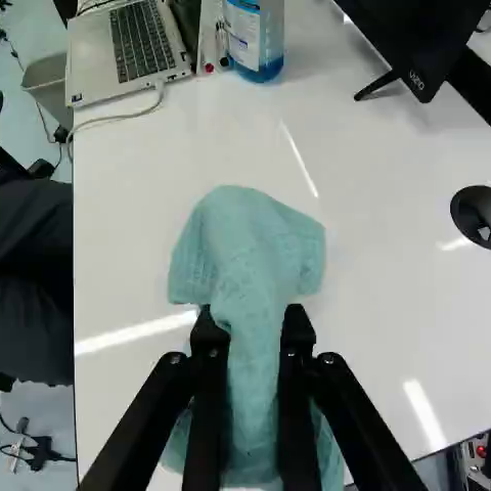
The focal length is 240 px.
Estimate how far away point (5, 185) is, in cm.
58.0
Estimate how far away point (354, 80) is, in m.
0.395
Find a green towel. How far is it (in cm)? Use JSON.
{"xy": [274, 242], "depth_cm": 14.3}
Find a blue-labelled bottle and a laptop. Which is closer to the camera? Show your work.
Blue-labelled bottle: pixel (254, 20), depth: about 33.0 cm
Laptop: pixel (127, 46), depth: about 45.8 cm
Depths: 33.0 < 45.8
Answer: blue-labelled bottle
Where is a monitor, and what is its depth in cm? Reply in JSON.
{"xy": [419, 36], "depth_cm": 28.5}
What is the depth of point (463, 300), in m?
0.253
